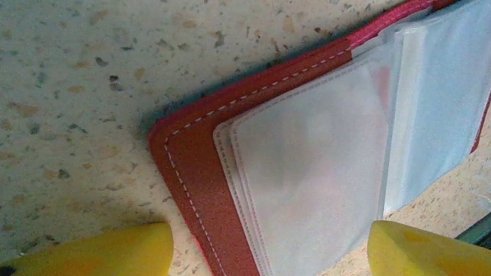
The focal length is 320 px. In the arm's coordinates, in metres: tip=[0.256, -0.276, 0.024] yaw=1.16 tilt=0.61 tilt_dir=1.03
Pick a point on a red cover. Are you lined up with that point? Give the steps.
Red cover: at (182, 142)
Spot straight below the gripper: (255, 221)
Gap right in the image ~ -0.016 m
Gap up in the image ~ 0.035 m
Image right, in the arm's axes = (cos(yaw), sin(yaw)) = (cos(1.16), sin(1.16)) = (0.399, 0.917)
Image up, in the arm's axes = (-sin(yaw), cos(yaw)) = (-0.917, 0.399)
Move = gap right * image right + gap up * image up = -0.016 * (0.399, 0.917) + 0.035 * (-0.917, 0.399) = (-0.038, -0.001) m
Target = tip + move = (0.256, -0.276) + (-0.038, -0.001) = (0.218, -0.277) m
Distance to move = sqrt((-0.038)**2 + (-0.001)**2) = 0.038 m
Lined up (within 0.02 m)? 0.038 >= 0.02, so no
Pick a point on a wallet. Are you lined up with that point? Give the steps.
Wallet: at (280, 167)
Spot straight below the gripper: (255, 221)
Gap right in the image ~ 0.009 m
Gap up in the image ~ 0.018 m
Image right, in the arm's axes = (cos(yaw), sin(yaw)) = (cos(1.16), sin(1.16)) = (0.399, 0.917)
Image up, in the arm's axes = (-sin(yaw), cos(yaw)) = (-0.917, 0.399)
Move = gap right * image right + gap up * image up = 0.009 * (0.399, 0.917) + 0.018 * (-0.917, 0.399) = (-0.013, 0.015) m
Target = tip + move = (0.256, -0.276) + (-0.013, 0.015) = (0.243, -0.261) m
Distance to move = sqrt((-0.013)**2 + 0.015**2) = 0.01985 m
Lined up (within 0.02 m)? 0.01985 < 0.02, so yes
